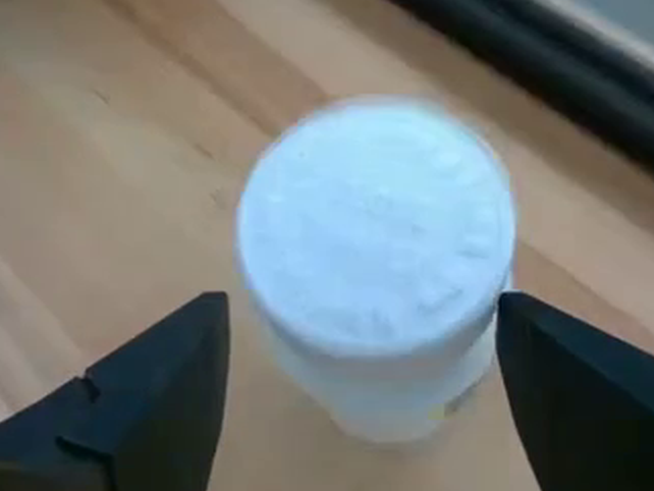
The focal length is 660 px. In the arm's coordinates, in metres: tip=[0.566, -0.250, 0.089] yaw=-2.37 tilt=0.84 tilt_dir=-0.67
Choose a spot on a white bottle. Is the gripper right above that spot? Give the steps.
White bottle: at (375, 212)
Where the gripper would land: (374, 317)
Offset right in the picture ≈ 0.001 m
Offset up in the picture ≈ 0.013 m
Picture right, in the arm's axes = (cos(yaw), sin(yaw)) = (cos(-2.37), sin(-2.37)) = (-0.717, -0.697)
Picture up, in the arm's axes = (-sin(yaw), cos(yaw)) = (0.697, -0.717)
Move = offset right * picture right + offset up * picture up = 0.001 * (-0.717, -0.697) + 0.013 * (0.697, -0.717) = (0.008, -0.010) m
New position = tip + move = (0.566, -0.250) + (0.008, -0.010) = (0.574, -0.260) m
Length of the move = sqrt(0.008^2 + (-0.010)^2) = 0.013 m
Lined up (within 0.02 m)? 0.013 < 0.02, so yes
